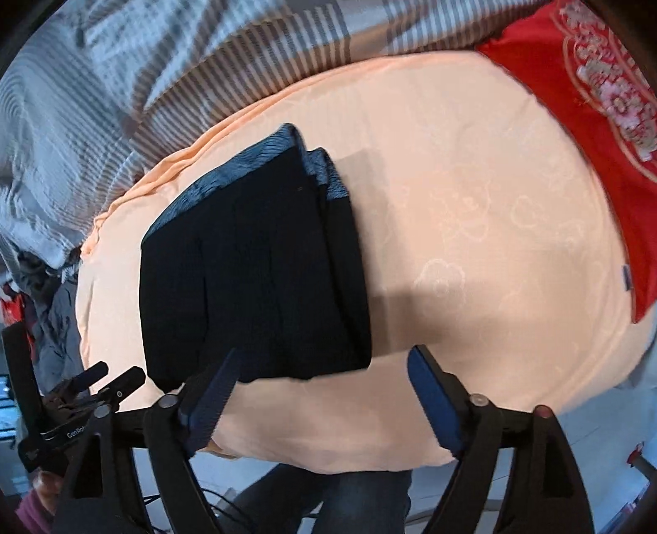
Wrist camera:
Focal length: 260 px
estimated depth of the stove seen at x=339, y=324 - not in the image
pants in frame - yes
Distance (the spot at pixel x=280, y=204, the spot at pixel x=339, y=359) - 11.4 cm
